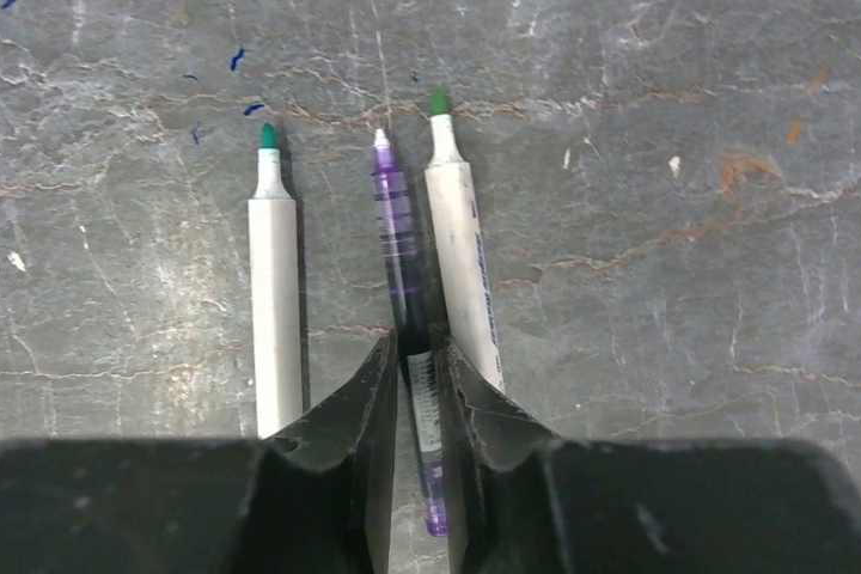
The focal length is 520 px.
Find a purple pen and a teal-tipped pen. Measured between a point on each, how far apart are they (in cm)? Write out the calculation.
Purple pen: pixel (396, 226), depth ≈ 14.4 cm
Teal-tipped pen: pixel (267, 130), depth ≈ 14.0 cm
Difference across the image ≈ 4.3 cm
Depth difference = 14.4 - 14.0 = 0.4 cm
Total distance = √(difference across the image² + depth difference²) = √(4.3² + 0.4²) = 4.3 cm
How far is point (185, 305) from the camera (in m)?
0.148
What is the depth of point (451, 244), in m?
0.144
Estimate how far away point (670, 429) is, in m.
0.166
